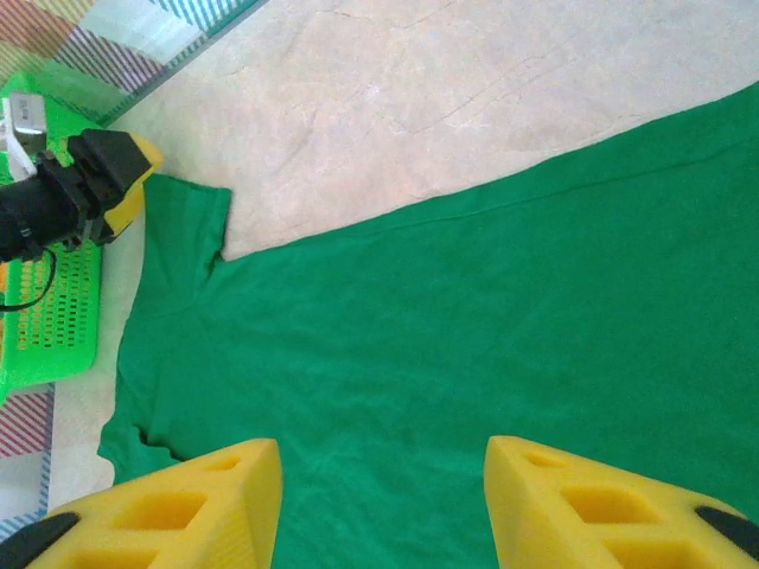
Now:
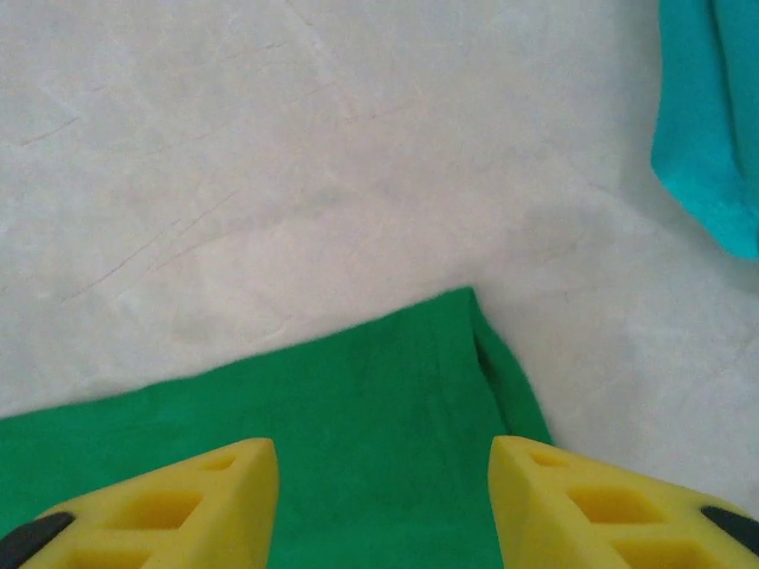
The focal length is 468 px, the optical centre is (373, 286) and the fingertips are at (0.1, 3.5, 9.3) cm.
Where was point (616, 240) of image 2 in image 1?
out of view
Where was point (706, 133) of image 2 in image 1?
out of view
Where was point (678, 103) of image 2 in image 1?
out of view
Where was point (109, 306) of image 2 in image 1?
[453, 132]
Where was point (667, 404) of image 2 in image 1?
out of view
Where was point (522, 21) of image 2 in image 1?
out of view
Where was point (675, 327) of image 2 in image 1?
out of view
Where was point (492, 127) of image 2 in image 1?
out of view
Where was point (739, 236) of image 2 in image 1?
out of view
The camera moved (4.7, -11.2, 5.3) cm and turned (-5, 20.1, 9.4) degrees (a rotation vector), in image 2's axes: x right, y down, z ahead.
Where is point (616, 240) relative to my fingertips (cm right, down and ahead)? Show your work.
Same point in image 1: out of view, so can't triangulate
Depth: about 12.3 cm
Right of the camera = (x - centre x) * depth / focal length = (616 - 373) * 12.3 / 468 = 6.4 cm
Down from the camera = (y - centre y) * depth / focal length = (240 - 286) * 12.3 / 468 = -1.2 cm
From the fingertips = (right, down, depth) - fingertips = (6.4, -1.2, 12.3) - (0.1, 3.5, 9.3) = (6.3, -4.7, 3.0) cm
Between the fingers? no
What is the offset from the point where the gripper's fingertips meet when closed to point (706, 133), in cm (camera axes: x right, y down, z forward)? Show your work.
Same point in image 1: out of view, so can't triangulate
Depth: about 9.2 cm
Right of the camera = (x - centre x) * depth / focal length = (706 - 373) * 9.2 / 468 = 6.5 cm
Down from the camera = (y - centre y) * depth / focal length = (133 - 286) * 9.2 / 468 = -3.0 cm
From the fingertips = (right, down, depth) - fingertips = (6.5, -3.0, 9.2) - (0.1, 3.5, 9.3) = (6.4, -6.5, -0.1) cm
Between the fingers? no
